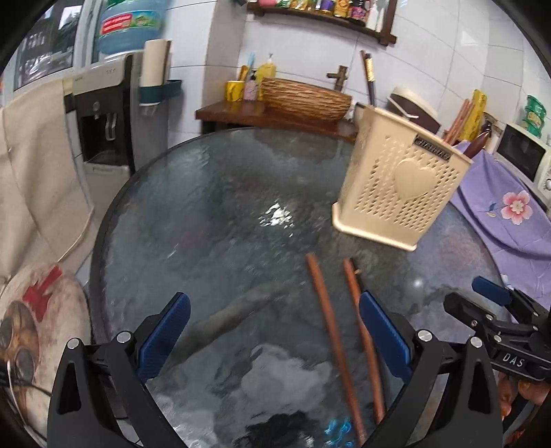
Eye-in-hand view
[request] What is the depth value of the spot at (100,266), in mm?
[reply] About 161 millimeters from the camera.
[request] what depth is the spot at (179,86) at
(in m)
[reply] Maybe 0.589 meters.
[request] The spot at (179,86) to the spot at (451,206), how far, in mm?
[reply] I get 989 millimeters.
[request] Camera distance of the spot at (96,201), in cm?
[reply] Estimated at 70.9 centimeters.
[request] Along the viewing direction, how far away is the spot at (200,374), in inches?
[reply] Depth: 4.8 inches.
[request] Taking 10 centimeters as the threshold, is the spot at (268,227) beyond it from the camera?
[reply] Yes
